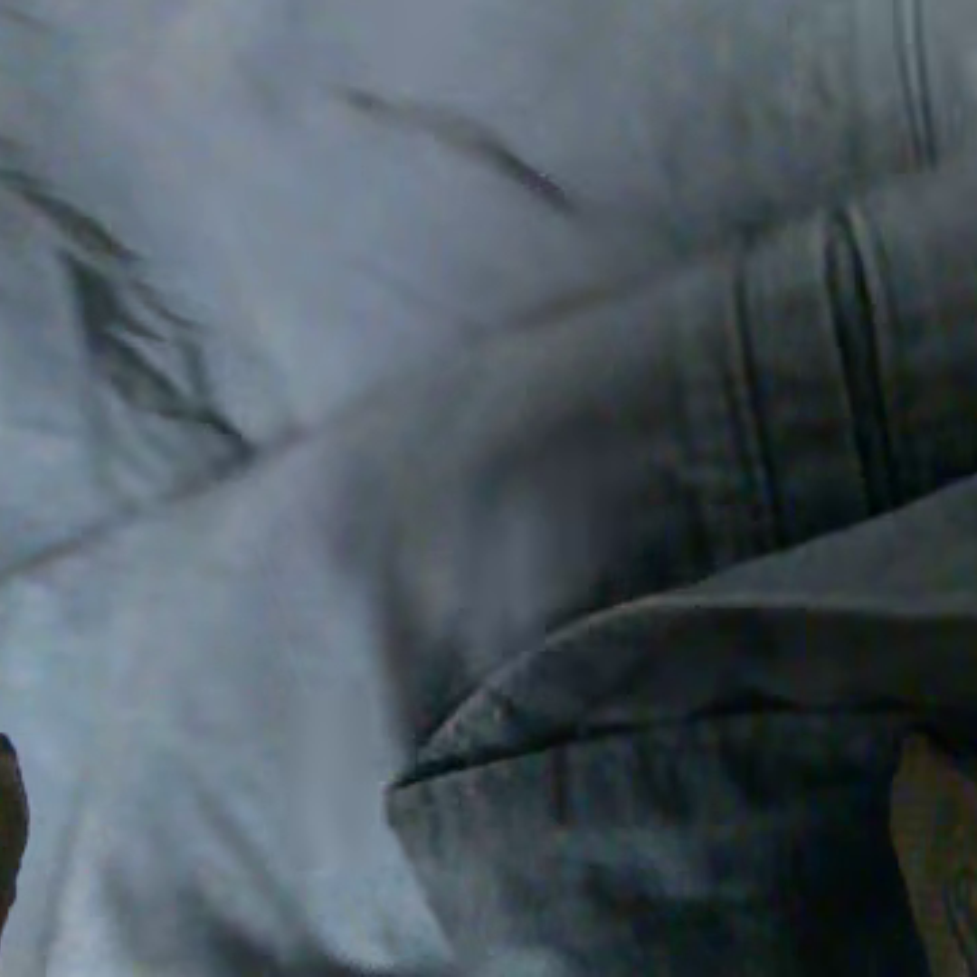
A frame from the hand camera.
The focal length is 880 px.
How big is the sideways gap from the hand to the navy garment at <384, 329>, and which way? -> Left: 0.6 inches.
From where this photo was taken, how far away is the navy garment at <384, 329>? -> Approx. 7.3 inches.
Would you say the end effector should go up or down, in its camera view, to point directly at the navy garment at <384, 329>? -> Up.
